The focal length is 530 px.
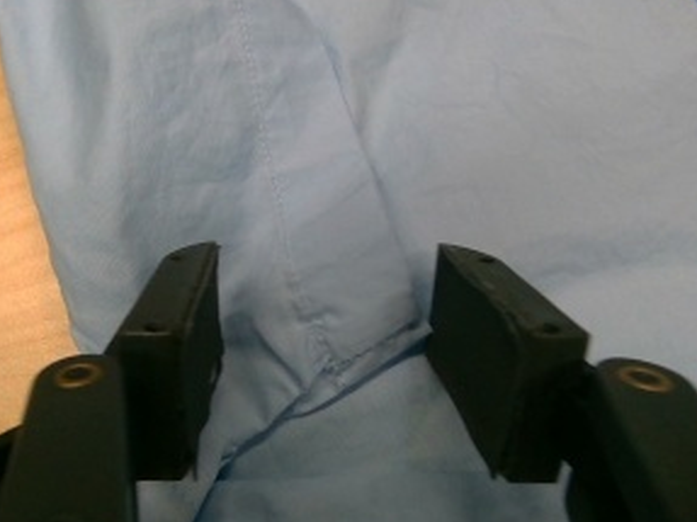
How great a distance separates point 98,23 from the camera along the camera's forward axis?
11.7 cm

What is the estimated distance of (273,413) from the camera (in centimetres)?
8.8

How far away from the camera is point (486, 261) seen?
0.092 meters

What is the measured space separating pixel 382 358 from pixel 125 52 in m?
0.086

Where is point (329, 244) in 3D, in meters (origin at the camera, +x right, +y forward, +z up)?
(-0.004, 0.100, 0.003)

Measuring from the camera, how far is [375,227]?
10.3 centimetres

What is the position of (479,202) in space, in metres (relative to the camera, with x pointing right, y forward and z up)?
(0.029, 0.123, 0.013)

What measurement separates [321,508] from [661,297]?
86 millimetres

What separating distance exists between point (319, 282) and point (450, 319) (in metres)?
0.024

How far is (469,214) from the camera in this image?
11.2 cm

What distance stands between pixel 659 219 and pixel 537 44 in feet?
0.178

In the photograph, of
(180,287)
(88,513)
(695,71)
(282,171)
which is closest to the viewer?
(88,513)

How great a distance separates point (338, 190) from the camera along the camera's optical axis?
0.342 feet

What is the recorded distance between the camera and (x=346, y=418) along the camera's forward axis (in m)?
0.091

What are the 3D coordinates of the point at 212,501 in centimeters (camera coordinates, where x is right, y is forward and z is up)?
(-2.3, 8.6, -4.0)

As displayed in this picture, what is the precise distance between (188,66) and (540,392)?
0.310 feet

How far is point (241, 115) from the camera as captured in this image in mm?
109

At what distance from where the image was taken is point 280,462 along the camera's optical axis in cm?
8.8

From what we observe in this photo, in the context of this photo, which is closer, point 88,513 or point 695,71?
point 88,513

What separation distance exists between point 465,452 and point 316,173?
58mm

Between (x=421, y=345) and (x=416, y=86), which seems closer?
(x=421, y=345)

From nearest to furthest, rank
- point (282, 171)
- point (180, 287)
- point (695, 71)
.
point (180, 287) < point (282, 171) < point (695, 71)

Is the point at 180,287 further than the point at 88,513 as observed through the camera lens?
Yes
